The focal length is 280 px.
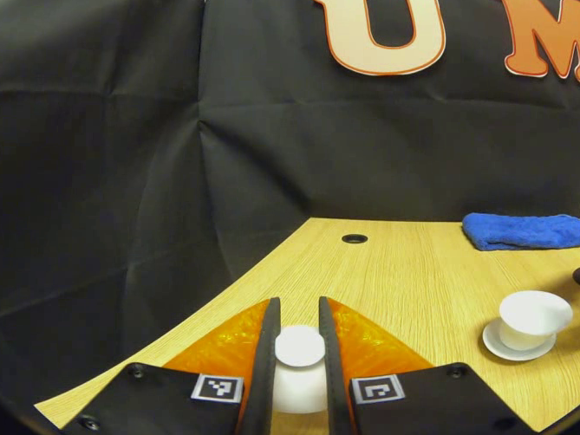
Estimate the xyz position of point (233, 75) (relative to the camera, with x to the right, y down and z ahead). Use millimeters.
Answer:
(-147, -405, 609)

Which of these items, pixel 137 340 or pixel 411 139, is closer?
pixel 137 340

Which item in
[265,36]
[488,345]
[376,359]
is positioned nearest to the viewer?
[376,359]

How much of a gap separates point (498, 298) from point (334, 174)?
0.485 m

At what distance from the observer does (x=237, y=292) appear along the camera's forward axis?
38.3cm

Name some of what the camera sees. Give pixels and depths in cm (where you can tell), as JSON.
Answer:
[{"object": "open white teacup", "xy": [535, 314]}, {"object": "folded blue towel", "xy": [524, 230], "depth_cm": 43.1}, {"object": "white teacup lid", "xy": [299, 347], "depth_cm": 10.3}, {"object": "wooden table", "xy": [415, 276], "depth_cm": 40.8}]

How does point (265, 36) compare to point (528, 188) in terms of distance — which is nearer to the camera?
point (528, 188)

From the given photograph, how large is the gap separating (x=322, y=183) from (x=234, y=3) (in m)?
0.625

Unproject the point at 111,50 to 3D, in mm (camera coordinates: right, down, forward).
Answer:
(-347, -343, 351)

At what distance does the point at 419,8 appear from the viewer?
0.408 m

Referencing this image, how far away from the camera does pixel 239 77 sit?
0.610 m

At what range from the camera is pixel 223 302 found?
35.1 cm

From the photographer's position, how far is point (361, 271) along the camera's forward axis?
44.7 cm

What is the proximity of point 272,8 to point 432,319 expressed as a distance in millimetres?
819

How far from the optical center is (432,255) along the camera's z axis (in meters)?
0.472

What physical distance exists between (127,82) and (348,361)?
23.11 inches

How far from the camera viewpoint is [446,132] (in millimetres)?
528

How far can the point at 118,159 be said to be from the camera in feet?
1.430
